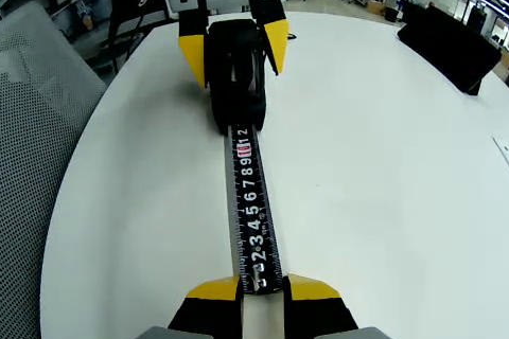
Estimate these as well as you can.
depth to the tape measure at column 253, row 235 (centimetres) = 13.2
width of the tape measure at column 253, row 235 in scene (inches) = 1.0
